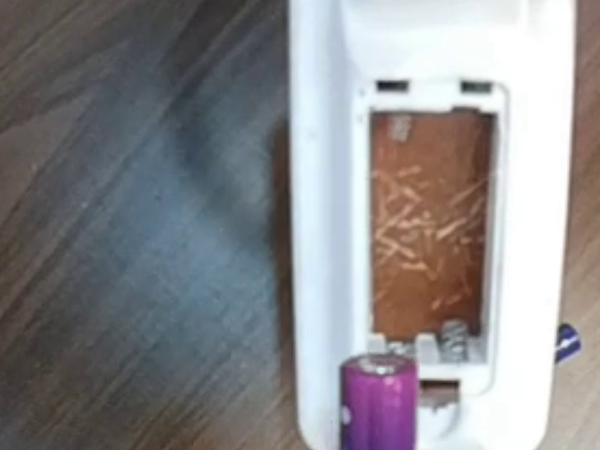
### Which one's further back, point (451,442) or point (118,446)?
point (118,446)

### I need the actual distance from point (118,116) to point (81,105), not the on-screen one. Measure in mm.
14

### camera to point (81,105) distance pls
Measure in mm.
235

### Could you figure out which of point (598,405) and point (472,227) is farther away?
point (598,405)

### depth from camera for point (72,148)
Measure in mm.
232

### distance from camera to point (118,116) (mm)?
235

